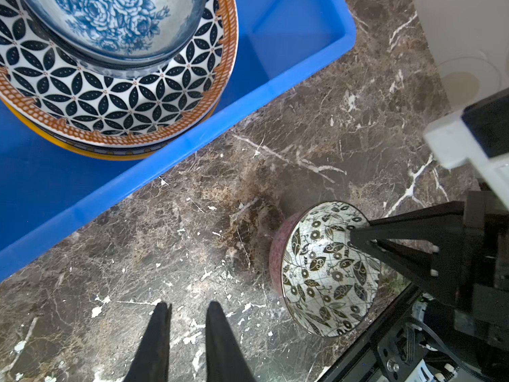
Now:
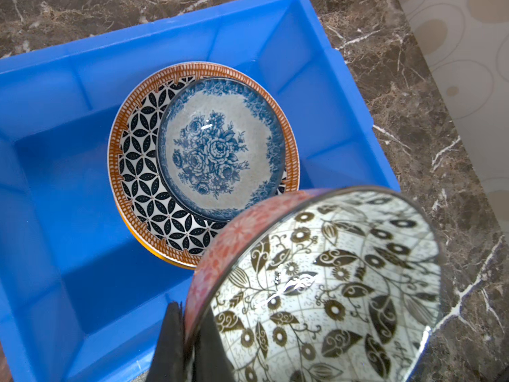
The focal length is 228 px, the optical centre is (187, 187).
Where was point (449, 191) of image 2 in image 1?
[405, 72]
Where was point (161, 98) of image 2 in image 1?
out of view
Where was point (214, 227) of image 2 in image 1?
[139, 109]
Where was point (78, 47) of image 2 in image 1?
out of view
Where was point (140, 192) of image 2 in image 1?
[24, 63]
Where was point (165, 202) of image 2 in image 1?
[68, 80]
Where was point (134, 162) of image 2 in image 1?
[7, 20]
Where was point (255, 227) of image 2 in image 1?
moved
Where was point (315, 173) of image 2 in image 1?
[263, 47]
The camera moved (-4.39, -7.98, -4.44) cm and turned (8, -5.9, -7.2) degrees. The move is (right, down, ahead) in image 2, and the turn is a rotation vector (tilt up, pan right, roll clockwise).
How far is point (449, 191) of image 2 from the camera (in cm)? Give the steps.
In image 1: (405, 72)
Lens distortion: small, but non-square pixels can throw off triangulation
Depth ≈ 37.6 cm
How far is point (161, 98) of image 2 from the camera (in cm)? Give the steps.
In image 1: out of view, so can't triangulate
Depth ≈ 25.1 cm
